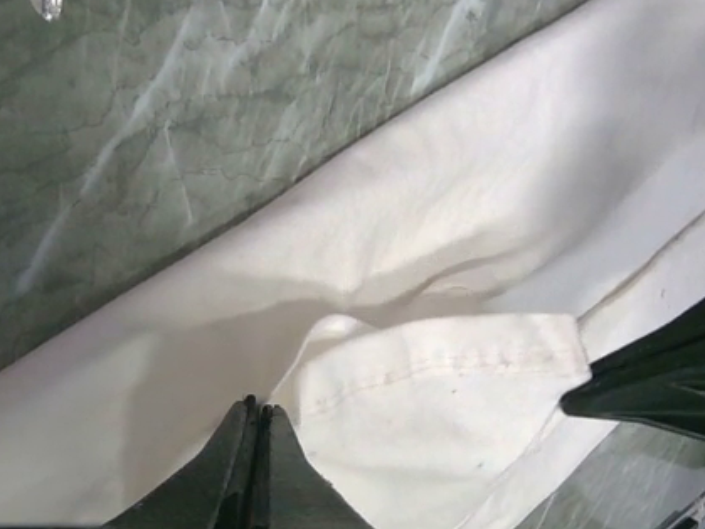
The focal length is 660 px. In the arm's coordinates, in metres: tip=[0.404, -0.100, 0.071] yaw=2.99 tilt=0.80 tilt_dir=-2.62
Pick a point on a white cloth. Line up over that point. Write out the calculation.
White cloth: pixel (382, 295)
Where the gripper would land: (162, 349)
Offset right in the image ~ 0.089 m
Offset up in the image ~ -0.006 m (measured parallel to the ground, though from here the point appears above the landing spot)
Image right, in the arm's axes = (cos(yaw), sin(yaw)) = (cos(2.99), sin(2.99)) = (-0.989, 0.151)
Image up, in the arm's axes = (-sin(yaw), cos(yaw)) = (-0.151, -0.989)
Move = offset right * image right + offset up * image up = 0.089 * (-0.989, 0.151) + (-0.006) * (-0.151, -0.989) = (-0.087, 0.019) m
New position = tip + move = (0.404, -0.100) + (-0.087, 0.019) = (0.317, -0.081) m
Length of the move = sqrt((-0.087)**2 + 0.019**2) = 0.089 m
Lined up to begin with (within 0.02 m)? 0.089 >= 0.02, so no
